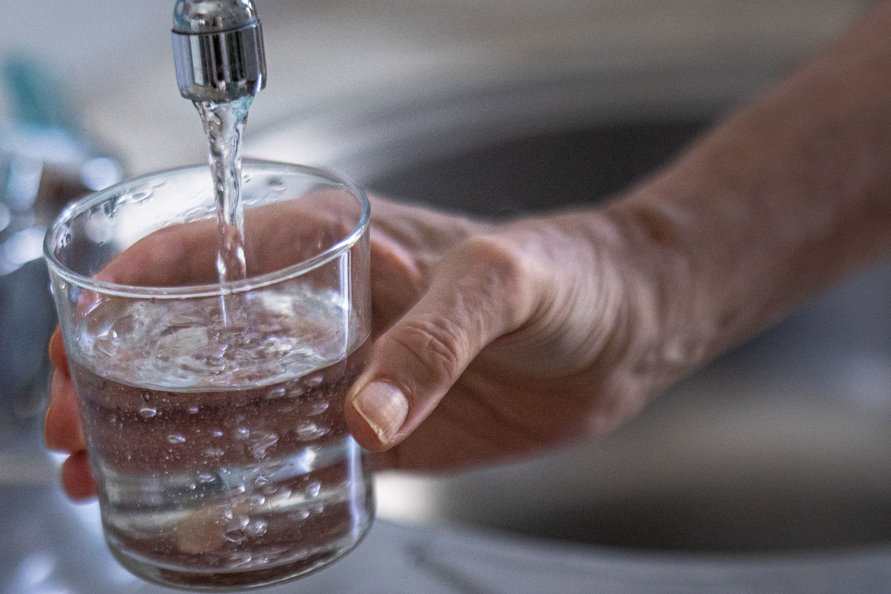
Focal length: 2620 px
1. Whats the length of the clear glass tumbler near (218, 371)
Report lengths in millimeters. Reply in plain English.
The estimate for the length of the clear glass tumbler near (218, 371) is 100 mm.
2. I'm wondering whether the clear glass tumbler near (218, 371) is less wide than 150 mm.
yes
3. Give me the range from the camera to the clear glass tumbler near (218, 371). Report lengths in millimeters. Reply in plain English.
The estimated depth of the clear glass tumbler near (218, 371) from the camera is 614 mm.
